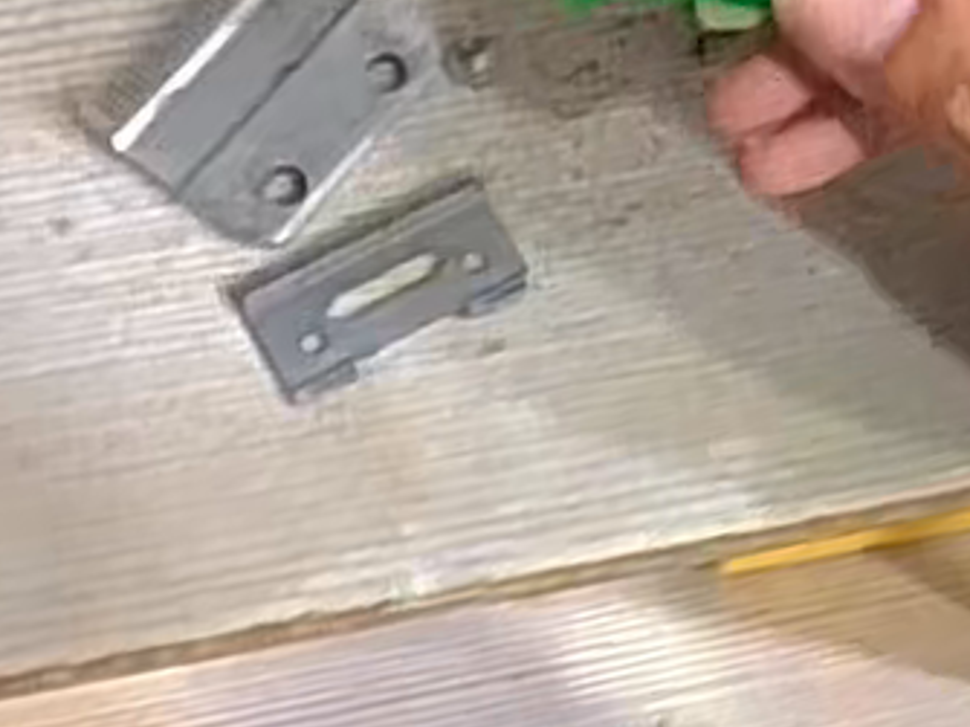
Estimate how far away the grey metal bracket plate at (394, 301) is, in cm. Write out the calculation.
Edges: (256, 351), (506, 226)
Physical size ≈ 4.2 cm
Apparent size = sqrt((506 - 256)^2 + (351 - 226)^2) = 280 px
Focal length ≈ 2000 px
Depth = focal length * physical size / apparent size = 2000 * 4.2 / 280 = 30.0 cm
